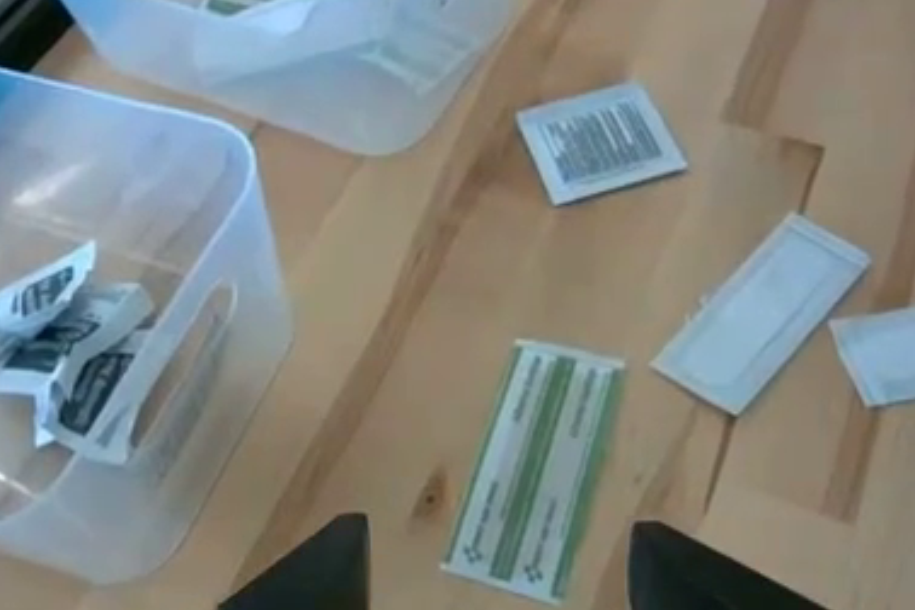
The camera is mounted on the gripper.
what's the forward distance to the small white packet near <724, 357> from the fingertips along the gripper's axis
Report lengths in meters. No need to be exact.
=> About 0.17 m, forward only.
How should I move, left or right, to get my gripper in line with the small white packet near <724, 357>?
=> It's right for the small white packet near <724, 357>.
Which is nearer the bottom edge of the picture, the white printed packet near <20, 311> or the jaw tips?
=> The jaw tips are closer to the bottom edge than the white printed packet near <20, 311>.
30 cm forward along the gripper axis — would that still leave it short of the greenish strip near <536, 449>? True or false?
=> False
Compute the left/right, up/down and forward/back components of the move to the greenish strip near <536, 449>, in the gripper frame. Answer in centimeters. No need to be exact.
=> Shift 2 cm to the right, 5 cm down and 15 cm forward.
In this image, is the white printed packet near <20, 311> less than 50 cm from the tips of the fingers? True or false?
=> True
